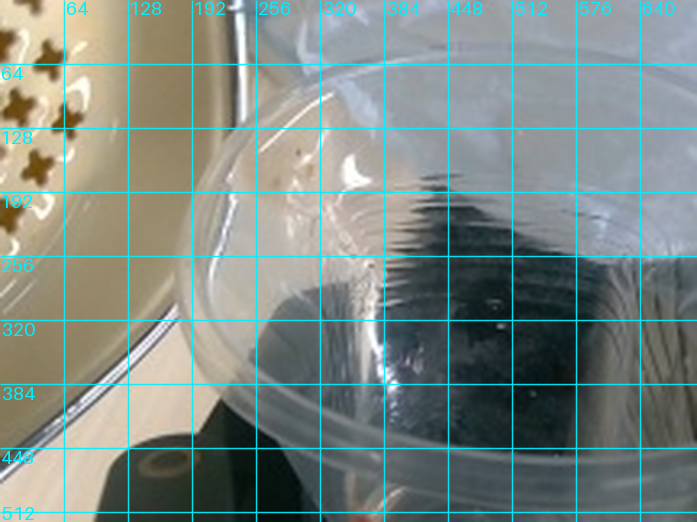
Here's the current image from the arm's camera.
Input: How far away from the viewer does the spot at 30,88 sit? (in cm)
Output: 14.3 centimetres
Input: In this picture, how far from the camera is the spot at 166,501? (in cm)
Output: 6.6 centimetres
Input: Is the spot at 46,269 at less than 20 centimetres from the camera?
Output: yep
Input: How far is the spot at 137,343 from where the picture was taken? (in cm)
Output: 16.2 centimetres
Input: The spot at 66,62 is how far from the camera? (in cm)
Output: 14.5 centimetres
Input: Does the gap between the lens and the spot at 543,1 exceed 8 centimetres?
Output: yep
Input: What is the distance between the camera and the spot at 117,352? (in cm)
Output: 16.0 centimetres
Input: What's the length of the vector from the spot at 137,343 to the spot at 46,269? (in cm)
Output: 2.6 centimetres
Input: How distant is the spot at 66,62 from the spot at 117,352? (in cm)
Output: 6.1 centimetres
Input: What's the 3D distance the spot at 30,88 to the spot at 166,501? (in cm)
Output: 10.4 centimetres
